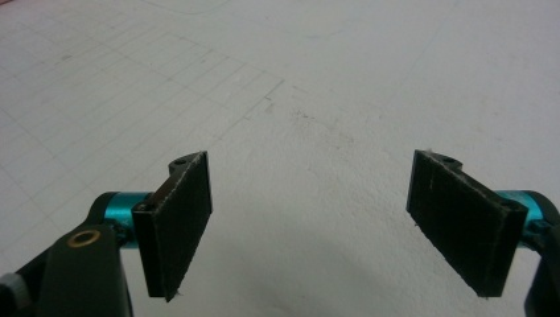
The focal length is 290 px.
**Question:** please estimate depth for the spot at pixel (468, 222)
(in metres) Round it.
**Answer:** 0.07 metres

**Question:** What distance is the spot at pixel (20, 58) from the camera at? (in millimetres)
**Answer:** 256 millimetres

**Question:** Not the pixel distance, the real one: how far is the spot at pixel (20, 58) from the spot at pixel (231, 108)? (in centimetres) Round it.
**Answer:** 21 centimetres

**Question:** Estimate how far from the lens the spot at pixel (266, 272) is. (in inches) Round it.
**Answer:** 5 inches

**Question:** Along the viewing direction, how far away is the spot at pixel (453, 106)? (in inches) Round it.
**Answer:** 8 inches

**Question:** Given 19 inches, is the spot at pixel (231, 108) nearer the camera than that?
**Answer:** yes

